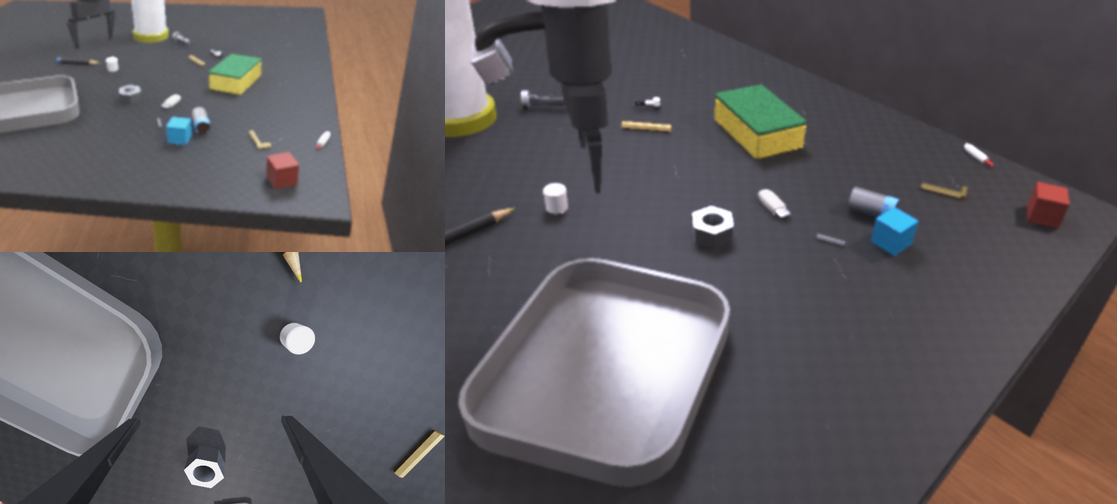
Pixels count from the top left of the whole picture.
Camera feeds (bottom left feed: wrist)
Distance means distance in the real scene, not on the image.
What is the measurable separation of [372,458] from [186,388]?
0.217 meters

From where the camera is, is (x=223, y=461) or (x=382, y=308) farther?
(x=223, y=461)

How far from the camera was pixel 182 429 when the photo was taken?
8.42 inches

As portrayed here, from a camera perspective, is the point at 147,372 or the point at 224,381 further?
the point at 224,381

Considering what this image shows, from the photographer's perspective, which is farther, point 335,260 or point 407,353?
point 407,353

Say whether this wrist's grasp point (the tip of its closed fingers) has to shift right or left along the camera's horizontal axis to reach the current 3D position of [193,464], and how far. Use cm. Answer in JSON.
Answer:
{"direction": "left", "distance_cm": 2.4}

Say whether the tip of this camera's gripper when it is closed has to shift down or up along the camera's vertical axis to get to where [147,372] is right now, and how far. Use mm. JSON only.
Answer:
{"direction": "up", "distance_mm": 28}

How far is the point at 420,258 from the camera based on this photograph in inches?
5.61

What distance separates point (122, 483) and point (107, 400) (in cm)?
12.6

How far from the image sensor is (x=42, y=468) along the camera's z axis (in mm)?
251

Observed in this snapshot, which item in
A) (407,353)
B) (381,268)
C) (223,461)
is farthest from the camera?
(223,461)

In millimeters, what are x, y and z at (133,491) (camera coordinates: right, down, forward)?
(-119, 151, 256)

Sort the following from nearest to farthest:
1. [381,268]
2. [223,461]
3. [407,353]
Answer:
[381,268] → [407,353] → [223,461]

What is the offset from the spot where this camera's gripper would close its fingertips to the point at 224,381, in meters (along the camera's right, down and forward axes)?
(0.009, -0.019, 0.083)

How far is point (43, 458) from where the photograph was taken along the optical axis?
0.244 meters

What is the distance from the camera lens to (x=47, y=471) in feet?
0.830

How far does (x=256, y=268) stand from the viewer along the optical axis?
151mm

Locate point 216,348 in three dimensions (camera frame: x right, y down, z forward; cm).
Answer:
(-0.6, -2.7, 17.7)

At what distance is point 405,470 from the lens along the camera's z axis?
206 millimetres

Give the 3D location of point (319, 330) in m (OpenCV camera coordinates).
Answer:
(0.084, -0.041, 0.166)

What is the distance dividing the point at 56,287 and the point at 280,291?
19.0 cm

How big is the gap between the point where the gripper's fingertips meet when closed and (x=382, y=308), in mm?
166

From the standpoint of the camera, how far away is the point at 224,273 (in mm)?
154

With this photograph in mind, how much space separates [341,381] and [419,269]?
100mm

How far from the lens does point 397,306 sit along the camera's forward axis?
0.509 feet

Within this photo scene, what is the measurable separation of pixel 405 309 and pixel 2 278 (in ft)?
1.106

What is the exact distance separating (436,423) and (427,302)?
0.406 ft
